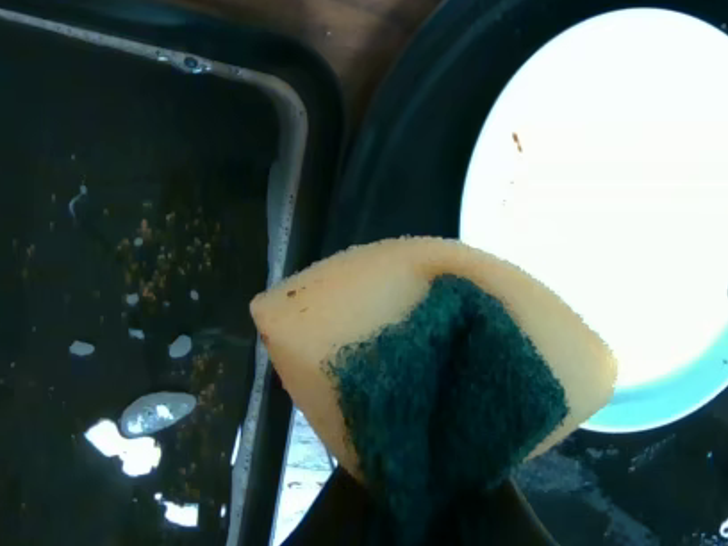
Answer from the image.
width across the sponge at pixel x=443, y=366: 3.6 cm.
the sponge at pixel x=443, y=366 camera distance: 7.6 cm.
